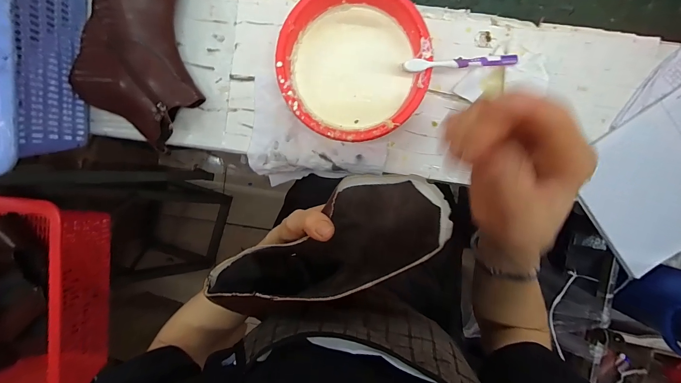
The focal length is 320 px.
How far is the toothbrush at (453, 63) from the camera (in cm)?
40.6
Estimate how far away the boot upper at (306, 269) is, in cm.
30.9
